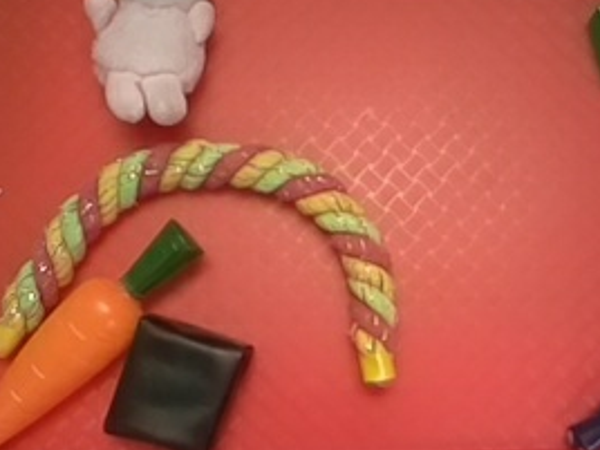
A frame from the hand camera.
How far from the camera would you say the surface at (83, 198) is? Answer: Roughly 30.2 cm
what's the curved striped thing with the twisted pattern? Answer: a twisted rope-like toy
In three-dimensional space, how far apart are the black cube at (177, 386) and the toy carrot at (63, 352)? Answer: Roughly 4.6 cm
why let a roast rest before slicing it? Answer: Resting lets the juices settle back into the meat so less runs out when you cut it.
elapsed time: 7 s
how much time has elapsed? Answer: 7 seconds have elapsed.
Depth of the black cube at (177, 386) from the viewer? Answer: Roughly 27.7 cm
what depth is the surface at (361, 307) at Answer: Roughly 28.2 cm
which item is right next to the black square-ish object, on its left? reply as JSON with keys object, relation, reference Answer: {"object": "orange carrot", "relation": "next to", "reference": "black square-ish object"}
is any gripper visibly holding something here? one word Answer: No
